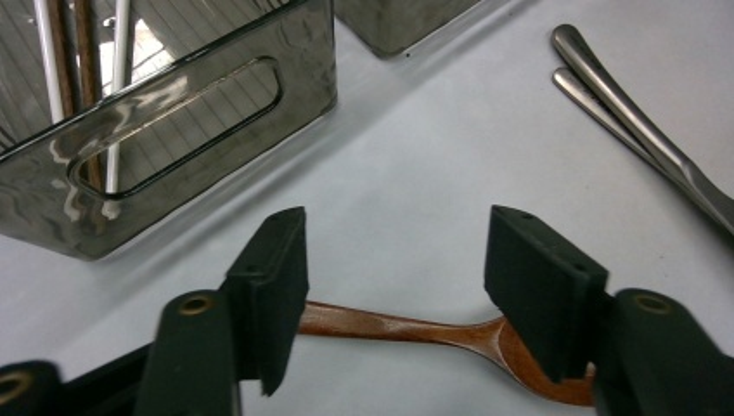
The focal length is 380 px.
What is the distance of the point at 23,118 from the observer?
19.9cm

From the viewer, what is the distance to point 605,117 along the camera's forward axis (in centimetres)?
20.3

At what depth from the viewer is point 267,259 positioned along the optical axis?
7.5 cm

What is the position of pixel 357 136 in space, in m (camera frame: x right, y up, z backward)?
(-0.004, 0.038, -0.201)

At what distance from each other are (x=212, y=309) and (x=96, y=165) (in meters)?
0.17

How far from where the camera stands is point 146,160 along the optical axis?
19.1 centimetres

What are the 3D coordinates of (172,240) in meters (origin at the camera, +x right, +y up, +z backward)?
(-0.093, -0.016, -0.180)

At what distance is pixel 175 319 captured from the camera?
0.200ft

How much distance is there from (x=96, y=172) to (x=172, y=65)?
0.10 meters

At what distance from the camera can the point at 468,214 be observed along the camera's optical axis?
187mm

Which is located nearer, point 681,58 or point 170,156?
point 170,156

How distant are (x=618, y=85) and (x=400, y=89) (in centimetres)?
12.0

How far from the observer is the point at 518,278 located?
8.6cm

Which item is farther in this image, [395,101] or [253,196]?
[395,101]

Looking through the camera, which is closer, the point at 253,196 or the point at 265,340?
the point at 265,340

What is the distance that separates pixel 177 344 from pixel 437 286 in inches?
5.30

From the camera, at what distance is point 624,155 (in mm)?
200
